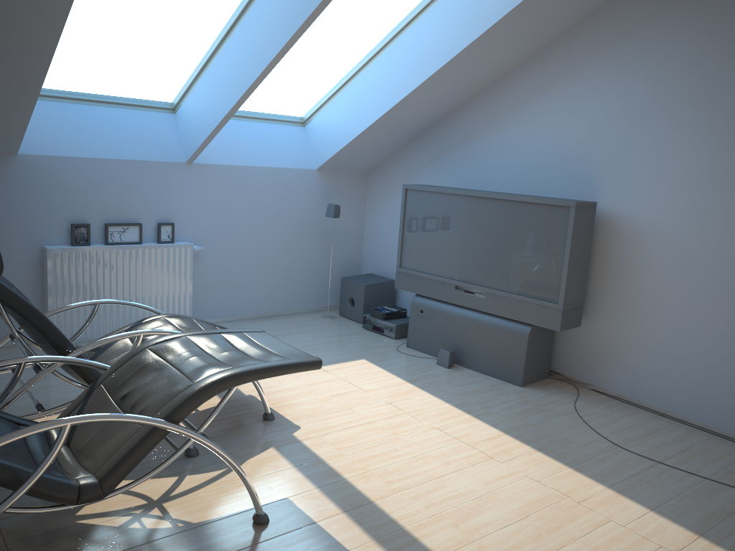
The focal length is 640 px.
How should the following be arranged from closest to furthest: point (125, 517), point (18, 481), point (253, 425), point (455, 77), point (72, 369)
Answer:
point (18, 481), point (125, 517), point (72, 369), point (253, 425), point (455, 77)

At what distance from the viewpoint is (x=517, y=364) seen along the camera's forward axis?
4902 millimetres

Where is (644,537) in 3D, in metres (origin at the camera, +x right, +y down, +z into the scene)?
(1.29, 1.22, 2.96)

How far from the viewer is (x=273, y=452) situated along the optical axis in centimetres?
355

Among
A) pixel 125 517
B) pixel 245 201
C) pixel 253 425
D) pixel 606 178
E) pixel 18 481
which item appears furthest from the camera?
pixel 245 201

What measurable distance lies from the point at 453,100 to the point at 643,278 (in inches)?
90.1

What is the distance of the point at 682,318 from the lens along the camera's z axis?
4.36 m

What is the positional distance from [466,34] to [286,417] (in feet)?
10.2

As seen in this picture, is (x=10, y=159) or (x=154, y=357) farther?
(x=10, y=159)

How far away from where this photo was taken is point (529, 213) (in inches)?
188

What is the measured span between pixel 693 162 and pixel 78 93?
4.73 metres

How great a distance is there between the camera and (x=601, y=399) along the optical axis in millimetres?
4732

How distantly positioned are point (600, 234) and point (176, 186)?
11.7 ft

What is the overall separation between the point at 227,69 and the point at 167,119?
3.46 ft

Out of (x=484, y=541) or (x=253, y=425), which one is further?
(x=253, y=425)

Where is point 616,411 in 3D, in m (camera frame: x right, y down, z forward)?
(1.77, 0.97, 4.52)

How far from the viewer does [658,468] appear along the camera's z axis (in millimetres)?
3674

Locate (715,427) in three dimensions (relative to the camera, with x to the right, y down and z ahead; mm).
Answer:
(2317, 1009, 4233)

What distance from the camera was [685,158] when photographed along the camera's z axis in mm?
4282

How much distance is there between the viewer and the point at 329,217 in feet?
20.9

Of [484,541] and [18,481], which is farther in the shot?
[484,541]

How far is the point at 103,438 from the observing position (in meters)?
2.67

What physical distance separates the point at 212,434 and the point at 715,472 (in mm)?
2921
